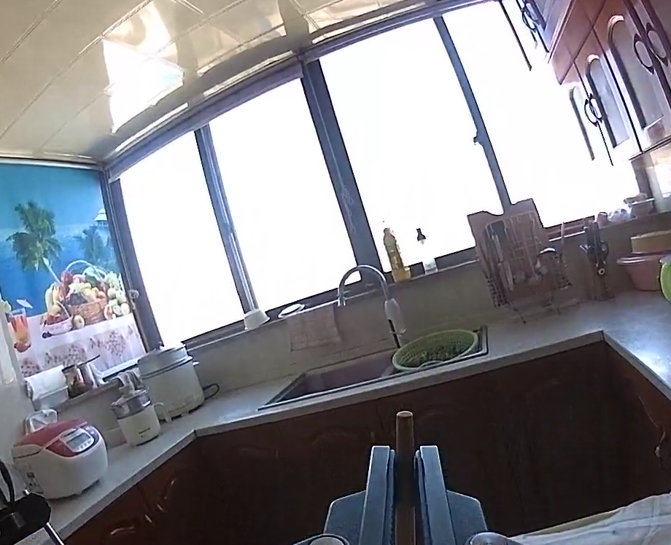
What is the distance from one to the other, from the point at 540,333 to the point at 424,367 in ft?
1.20

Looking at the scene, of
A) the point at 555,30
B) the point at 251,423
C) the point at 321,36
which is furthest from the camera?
the point at 321,36

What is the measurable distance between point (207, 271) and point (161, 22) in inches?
47.44

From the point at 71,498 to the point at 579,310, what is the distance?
1.68m

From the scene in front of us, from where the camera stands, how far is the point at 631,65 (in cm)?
86.4

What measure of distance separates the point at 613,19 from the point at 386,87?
1.01 meters

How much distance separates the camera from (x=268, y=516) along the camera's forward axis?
1448 mm

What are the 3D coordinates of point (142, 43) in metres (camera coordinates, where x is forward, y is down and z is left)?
(1.434, -0.887, 0.750)

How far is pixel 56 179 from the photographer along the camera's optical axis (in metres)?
1.93

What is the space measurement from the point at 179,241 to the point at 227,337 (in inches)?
22.96

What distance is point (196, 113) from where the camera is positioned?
2.06 metres

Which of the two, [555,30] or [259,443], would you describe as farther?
[259,443]

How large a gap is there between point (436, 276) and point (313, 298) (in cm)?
56.0

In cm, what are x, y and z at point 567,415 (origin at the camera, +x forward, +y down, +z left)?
(108.2, 38.9, -64.4)

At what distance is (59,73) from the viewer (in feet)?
4.39

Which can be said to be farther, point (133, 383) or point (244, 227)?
point (244, 227)

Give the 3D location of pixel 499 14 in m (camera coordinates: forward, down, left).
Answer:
(1.556, -1.104, -0.625)

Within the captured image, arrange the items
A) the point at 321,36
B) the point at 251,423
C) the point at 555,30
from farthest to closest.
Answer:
the point at 321,36 → the point at 251,423 → the point at 555,30

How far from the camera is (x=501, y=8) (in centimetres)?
149.9

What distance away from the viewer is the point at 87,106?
1.68m

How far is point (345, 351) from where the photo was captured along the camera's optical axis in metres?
1.79

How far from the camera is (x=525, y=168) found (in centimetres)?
161.9

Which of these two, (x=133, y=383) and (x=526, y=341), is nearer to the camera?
(x=526, y=341)
